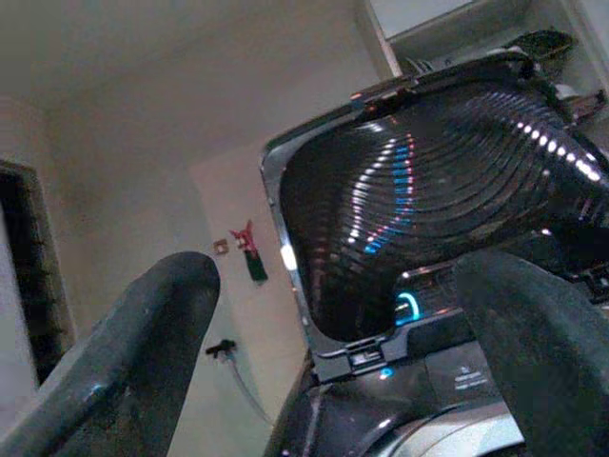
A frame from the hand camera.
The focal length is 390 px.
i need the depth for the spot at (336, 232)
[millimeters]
571 mm, roughly.
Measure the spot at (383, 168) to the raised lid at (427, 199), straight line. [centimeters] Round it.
roughly 8 cm
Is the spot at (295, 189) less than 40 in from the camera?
Yes.
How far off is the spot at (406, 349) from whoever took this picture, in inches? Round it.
I'd estimate 21 in.
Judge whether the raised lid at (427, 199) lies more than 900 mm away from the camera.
No.
